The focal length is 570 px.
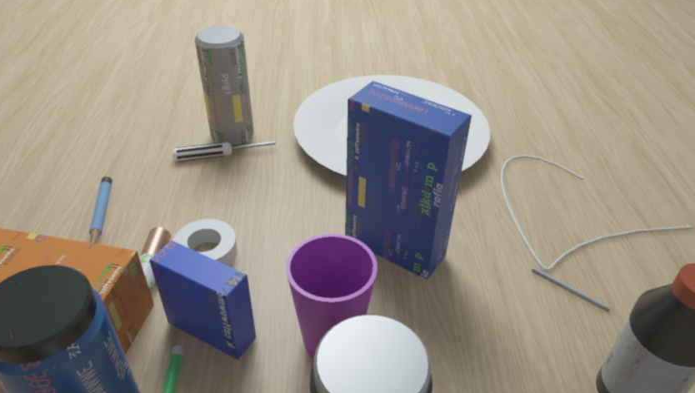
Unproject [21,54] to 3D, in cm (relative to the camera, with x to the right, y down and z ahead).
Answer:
(-49.3, -21.5, 86.1)

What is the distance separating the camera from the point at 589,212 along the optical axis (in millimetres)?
608

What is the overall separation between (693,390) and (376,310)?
0.26 meters

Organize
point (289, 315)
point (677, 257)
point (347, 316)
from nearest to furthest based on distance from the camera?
point (347, 316) < point (289, 315) < point (677, 257)

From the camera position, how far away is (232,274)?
1.403ft

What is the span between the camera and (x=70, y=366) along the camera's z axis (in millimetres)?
326

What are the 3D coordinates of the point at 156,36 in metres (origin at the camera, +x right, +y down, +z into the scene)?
(-0.308, -0.258, 0.916)

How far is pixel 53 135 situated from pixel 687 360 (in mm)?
695

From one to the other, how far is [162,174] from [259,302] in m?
0.22

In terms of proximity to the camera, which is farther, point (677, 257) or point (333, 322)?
point (677, 257)

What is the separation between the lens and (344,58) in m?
0.87

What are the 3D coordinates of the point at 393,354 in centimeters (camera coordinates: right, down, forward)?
(2.7, 9.3, 33.4)

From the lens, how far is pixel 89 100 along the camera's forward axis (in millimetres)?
764

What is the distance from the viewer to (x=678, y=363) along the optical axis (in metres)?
0.37

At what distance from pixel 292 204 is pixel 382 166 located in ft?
0.52

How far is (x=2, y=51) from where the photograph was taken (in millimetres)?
868

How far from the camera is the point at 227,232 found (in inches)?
21.61

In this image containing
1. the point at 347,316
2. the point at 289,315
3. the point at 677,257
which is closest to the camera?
the point at 347,316

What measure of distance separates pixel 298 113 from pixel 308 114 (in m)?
0.01

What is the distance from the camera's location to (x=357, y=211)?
0.54 m

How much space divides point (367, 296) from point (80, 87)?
1.906 feet

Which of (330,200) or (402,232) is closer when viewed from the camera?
(402,232)

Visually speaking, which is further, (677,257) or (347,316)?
(677,257)
